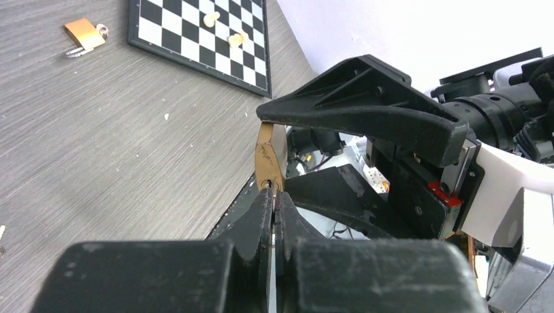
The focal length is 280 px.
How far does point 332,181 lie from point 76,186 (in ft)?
1.031

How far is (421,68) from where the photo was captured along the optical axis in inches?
30.07

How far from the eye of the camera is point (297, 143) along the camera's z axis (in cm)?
68.2

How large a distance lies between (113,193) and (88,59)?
0.186 m

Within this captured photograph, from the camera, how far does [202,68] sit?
506 millimetres

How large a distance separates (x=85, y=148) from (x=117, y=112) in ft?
0.222

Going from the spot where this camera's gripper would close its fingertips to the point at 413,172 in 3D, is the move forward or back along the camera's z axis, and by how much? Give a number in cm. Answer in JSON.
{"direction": "forward", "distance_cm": 2.7}

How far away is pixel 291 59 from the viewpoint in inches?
30.63

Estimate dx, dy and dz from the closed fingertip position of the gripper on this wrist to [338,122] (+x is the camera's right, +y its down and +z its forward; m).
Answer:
(0.038, -0.039, 0.013)

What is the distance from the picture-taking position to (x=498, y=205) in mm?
138

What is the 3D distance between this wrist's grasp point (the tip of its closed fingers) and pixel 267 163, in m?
0.034

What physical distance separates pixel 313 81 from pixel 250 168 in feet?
1.328

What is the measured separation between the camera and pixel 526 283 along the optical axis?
104 millimetres

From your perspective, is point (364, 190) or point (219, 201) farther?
point (219, 201)

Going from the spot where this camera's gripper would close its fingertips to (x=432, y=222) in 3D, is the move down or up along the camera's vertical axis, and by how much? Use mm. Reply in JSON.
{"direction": "down", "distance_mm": 20}

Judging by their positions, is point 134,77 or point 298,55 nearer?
point 134,77

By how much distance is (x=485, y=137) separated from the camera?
0.556ft

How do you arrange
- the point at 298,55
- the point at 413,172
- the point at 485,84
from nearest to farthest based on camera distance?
the point at 413,172 → the point at 485,84 → the point at 298,55

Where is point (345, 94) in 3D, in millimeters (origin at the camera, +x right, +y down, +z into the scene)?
(44, -40, 179)

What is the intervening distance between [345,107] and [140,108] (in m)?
0.356

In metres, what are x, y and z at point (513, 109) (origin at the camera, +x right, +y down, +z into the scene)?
(0.149, -0.030, 0.176)

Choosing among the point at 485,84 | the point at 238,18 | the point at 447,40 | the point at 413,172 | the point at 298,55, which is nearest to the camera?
the point at 413,172

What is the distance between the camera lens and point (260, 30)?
659 millimetres

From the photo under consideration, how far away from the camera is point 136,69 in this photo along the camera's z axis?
0.430 meters

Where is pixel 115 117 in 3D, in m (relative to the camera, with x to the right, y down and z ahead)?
(-0.227, -0.057, 0.396)

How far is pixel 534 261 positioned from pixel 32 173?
1.400ft
